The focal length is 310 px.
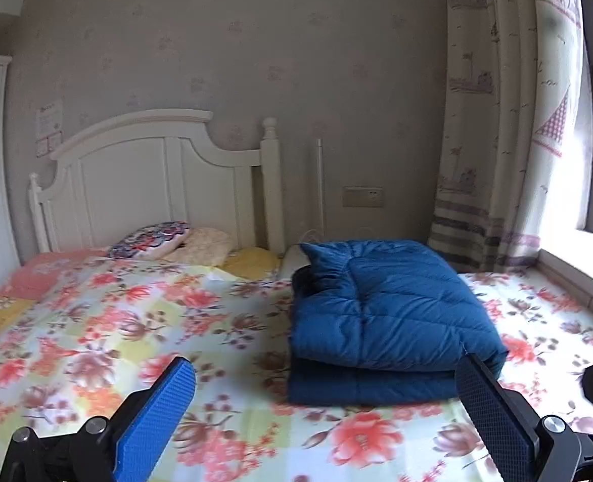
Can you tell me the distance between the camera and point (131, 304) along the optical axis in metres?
0.495

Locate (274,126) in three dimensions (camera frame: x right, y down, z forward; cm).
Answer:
(-9.6, -46.8, 121.5)

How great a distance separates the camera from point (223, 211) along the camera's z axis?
132.7cm

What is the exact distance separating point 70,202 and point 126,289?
1.280 meters

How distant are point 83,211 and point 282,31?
1.301 metres

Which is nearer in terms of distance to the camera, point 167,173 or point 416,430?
point 416,430

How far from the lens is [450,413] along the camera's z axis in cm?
27.8

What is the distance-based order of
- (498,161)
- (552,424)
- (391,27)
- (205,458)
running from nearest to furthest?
(552,424), (205,458), (498,161), (391,27)

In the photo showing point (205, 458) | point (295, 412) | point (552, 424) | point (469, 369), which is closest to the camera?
point (552, 424)

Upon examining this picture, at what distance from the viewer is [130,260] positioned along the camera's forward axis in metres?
0.673

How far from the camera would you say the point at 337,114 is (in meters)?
1.214

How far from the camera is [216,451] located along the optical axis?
0.855 ft

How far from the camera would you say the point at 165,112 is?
121.0 cm

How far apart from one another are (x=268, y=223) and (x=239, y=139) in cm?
38.1

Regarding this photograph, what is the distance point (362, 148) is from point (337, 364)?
1.100 metres

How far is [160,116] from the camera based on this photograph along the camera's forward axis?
121.8 centimetres

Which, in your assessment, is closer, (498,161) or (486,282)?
(486,282)

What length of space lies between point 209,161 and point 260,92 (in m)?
0.362

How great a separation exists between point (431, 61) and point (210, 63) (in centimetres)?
95.3

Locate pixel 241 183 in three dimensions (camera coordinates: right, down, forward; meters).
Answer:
(-0.231, -0.243, 1.291)

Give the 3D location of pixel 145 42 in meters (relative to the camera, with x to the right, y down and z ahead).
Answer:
(-0.754, -0.978, 1.170)

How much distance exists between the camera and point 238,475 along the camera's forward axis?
23.2 cm

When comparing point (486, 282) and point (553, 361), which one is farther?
point (486, 282)
